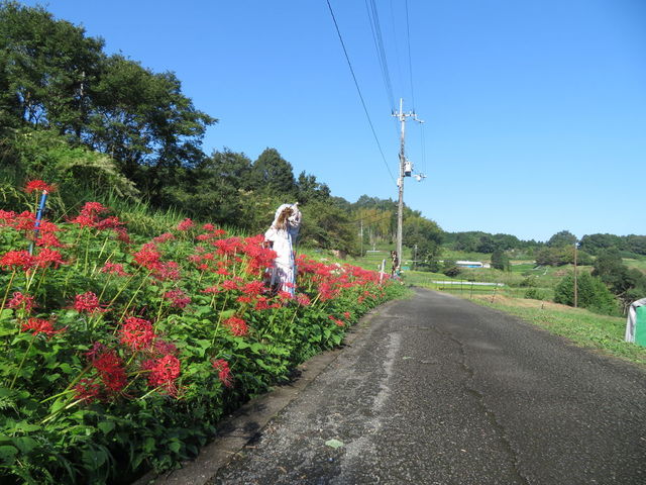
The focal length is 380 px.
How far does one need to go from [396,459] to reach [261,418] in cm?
109

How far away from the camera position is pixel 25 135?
27.2ft

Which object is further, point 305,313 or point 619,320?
point 619,320

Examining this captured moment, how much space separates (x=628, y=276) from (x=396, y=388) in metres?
78.9

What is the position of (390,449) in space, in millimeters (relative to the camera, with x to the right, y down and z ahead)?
(472, 1451, 2641)

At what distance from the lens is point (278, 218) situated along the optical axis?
19.4 feet

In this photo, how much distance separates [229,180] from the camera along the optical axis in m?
35.2

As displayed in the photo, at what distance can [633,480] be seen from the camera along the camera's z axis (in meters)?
2.41

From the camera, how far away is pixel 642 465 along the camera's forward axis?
2.62 metres

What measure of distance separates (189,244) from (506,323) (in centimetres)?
811

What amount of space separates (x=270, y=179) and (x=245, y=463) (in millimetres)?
79001

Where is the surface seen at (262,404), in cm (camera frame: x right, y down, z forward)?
(-52, 142, 328)

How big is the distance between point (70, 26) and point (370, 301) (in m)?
21.6

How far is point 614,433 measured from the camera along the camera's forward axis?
123 inches

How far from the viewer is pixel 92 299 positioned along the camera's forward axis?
2.27m

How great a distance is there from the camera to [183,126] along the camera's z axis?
21922mm

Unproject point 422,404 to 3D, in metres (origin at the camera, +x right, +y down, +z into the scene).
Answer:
(0.93, 1.52, 3.52)

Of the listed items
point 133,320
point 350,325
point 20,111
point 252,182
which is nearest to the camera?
point 133,320

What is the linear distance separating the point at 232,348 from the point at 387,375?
6.69ft

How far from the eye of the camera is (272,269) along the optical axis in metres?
5.58

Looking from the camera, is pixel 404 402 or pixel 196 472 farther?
pixel 404 402

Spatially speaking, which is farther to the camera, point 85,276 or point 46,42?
point 46,42

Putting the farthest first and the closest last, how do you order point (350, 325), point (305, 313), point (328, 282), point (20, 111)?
1. point (20, 111)
2. point (350, 325)
3. point (328, 282)
4. point (305, 313)
